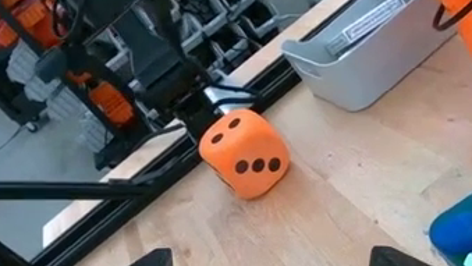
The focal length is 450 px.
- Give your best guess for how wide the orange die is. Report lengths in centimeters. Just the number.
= 10.5
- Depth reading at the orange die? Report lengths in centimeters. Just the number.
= 51.2
